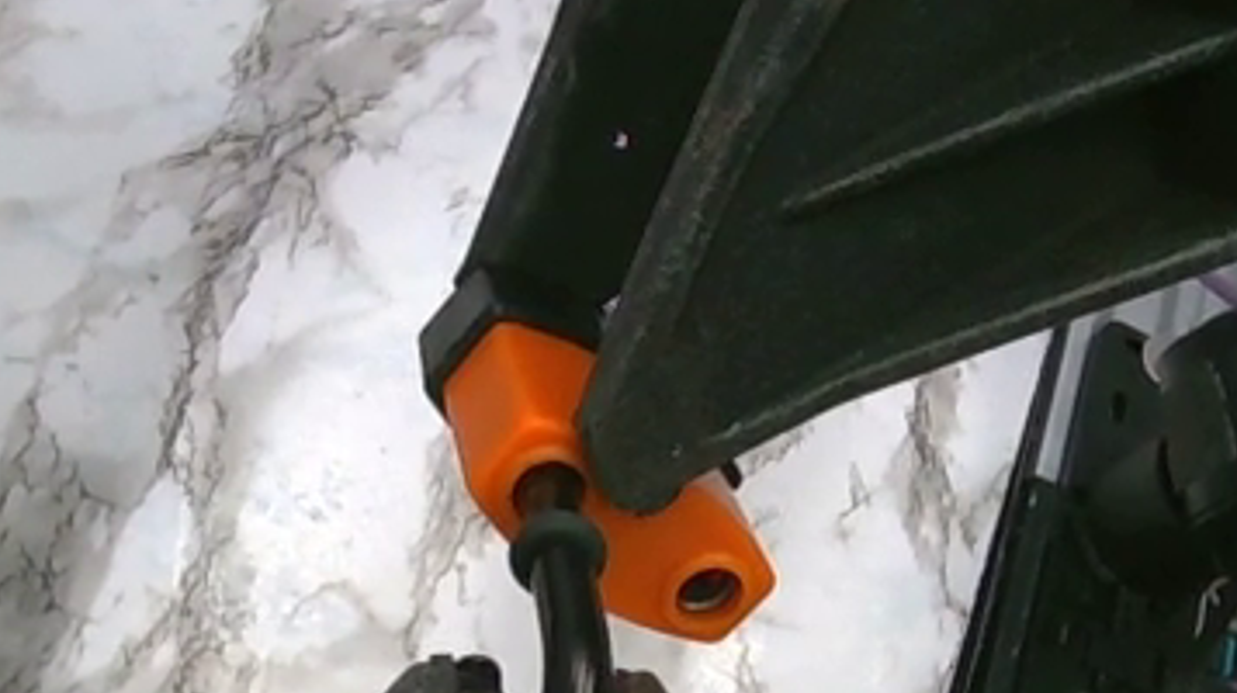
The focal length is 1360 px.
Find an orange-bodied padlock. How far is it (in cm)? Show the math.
Pixel: (687, 566)
Endpoints: (463, 362), (737, 622)
Apparent size = √((737 - 463)² + (622 - 362)²) = 378 px
Physical size ≈ 4.7 cm
Depth = focal length · physical size / apparent size = 1360 · 4.7 / 378 = 16.9 cm
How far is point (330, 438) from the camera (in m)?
0.502
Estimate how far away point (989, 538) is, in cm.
56.1
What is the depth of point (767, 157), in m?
0.136
